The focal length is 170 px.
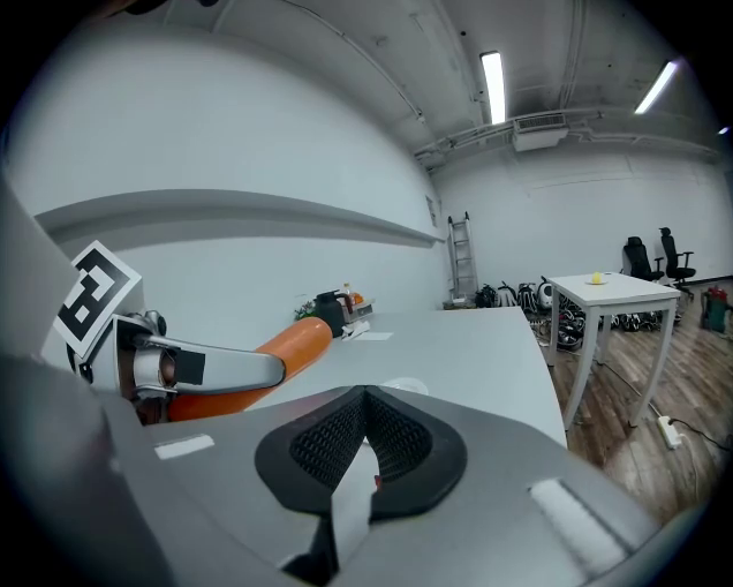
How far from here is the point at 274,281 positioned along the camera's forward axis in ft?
2.744

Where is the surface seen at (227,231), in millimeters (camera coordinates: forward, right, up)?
(668, -651, 294)

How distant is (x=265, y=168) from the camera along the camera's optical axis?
0.686m

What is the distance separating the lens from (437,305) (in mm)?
2565

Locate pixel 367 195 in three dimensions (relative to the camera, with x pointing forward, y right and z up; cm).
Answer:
(129.5, 0.4, 78.8)

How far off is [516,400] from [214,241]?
1.110 metres

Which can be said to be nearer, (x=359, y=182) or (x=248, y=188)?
(x=248, y=188)

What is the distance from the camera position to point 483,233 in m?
2.710

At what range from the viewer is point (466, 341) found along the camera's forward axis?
1.606 ft

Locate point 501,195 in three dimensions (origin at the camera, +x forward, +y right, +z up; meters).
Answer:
(2.386, 2.386, 1.741)

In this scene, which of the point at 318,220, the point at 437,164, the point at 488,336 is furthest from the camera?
the point at 437,164

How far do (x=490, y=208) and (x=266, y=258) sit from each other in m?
3.501

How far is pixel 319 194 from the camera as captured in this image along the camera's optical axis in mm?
932

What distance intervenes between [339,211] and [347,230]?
0.692ft

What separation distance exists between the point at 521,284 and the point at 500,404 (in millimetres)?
3221

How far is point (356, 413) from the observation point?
0.093 meters

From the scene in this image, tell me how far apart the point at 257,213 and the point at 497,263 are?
134.29 inches

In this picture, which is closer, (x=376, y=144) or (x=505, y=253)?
(x=376, y=144)

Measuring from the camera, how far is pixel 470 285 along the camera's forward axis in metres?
2.934

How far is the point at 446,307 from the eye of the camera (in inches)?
100.54

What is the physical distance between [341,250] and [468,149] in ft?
11.044

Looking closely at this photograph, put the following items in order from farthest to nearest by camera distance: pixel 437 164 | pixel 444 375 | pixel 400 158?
pixel 437 164 > pixel 400 158 > pixel 444 375

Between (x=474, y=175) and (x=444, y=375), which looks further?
(x=474, y=175)
